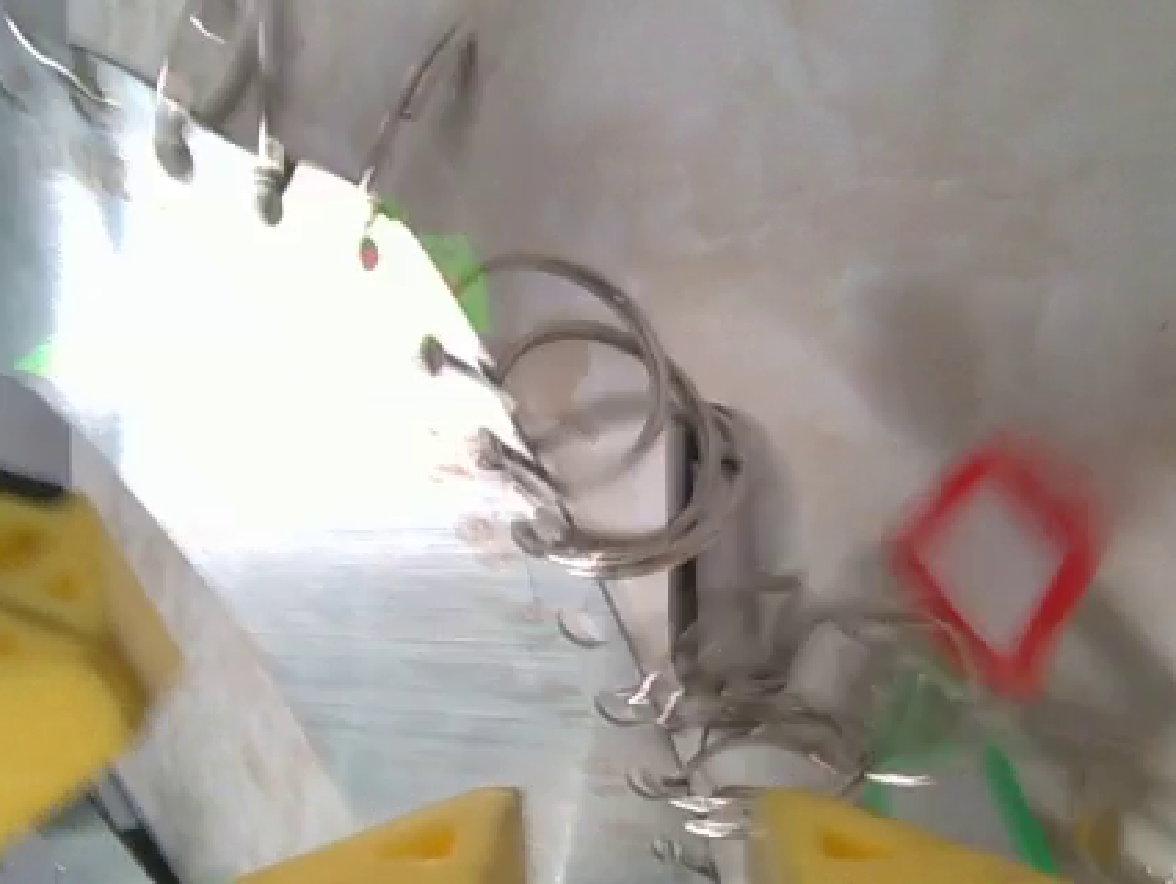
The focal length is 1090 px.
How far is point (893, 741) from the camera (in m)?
0.18
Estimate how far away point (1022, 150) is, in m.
0.15
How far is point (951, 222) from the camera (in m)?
0.16
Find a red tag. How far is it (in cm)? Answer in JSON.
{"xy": [997, 556], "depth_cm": 15.9}
